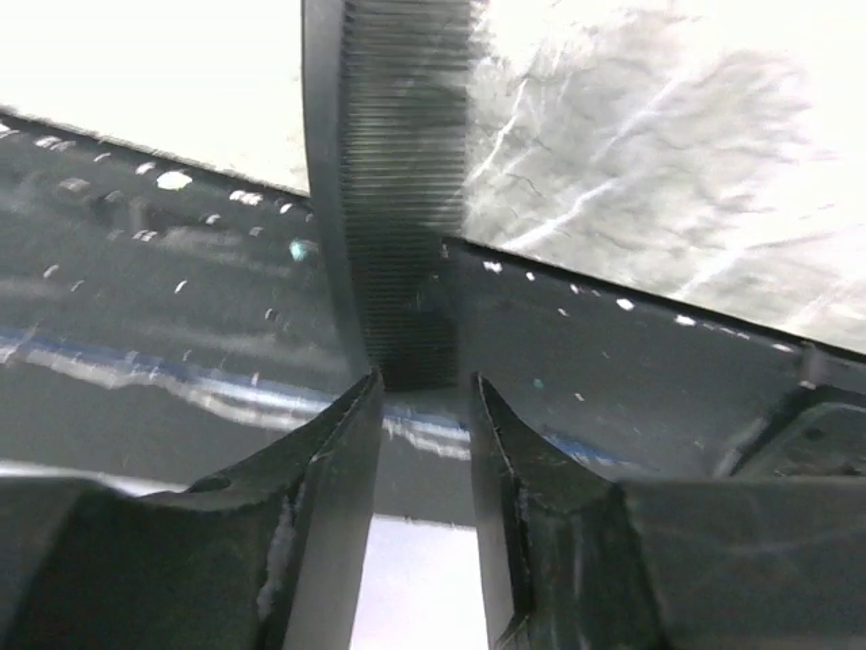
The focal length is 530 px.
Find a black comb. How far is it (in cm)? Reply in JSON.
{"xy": [386, 61], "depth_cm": 11.0}
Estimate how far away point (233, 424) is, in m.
0.166
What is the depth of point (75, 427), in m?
0.163
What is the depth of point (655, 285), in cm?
15.0
